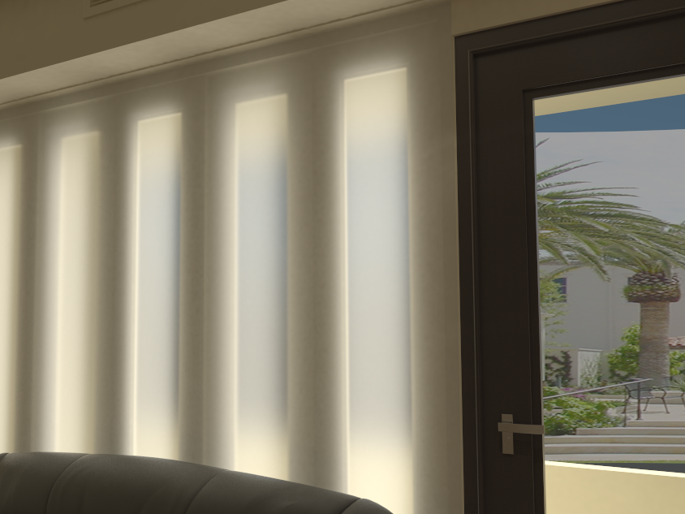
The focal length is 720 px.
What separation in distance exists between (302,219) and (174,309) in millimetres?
744

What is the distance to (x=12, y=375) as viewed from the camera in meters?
3.64

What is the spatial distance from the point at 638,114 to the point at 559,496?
4.11 ft

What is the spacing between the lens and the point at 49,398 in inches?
137

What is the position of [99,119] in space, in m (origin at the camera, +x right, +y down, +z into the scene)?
(-1.16, -0.65, 3.45)

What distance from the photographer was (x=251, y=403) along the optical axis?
2877 mm

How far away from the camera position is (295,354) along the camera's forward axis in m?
2.79

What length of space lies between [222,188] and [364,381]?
1.03m

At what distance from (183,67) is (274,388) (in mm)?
1465

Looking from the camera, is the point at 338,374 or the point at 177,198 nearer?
the point at 338,374

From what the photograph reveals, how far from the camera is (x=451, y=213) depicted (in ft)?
8.21

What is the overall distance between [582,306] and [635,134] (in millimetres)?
574

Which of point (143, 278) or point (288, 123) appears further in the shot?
point (143, 278)

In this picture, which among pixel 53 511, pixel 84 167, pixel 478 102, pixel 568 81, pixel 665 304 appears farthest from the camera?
pixel 84 167

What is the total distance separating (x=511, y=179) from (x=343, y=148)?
0.66 meters

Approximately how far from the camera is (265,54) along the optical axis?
9.74 ft

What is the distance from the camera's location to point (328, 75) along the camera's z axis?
2.81 m

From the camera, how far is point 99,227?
11.1ft

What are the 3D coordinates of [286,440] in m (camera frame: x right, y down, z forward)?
(-0.22, 0.71, 2.78)

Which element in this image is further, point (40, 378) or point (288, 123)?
point (40, 378)

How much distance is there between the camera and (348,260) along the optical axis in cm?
270

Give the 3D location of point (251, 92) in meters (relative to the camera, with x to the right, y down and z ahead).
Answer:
(-0.38, -0.68, 2.99)

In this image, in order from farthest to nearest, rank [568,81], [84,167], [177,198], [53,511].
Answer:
[84,167] > [177,198] > [53,511] > [568,81]
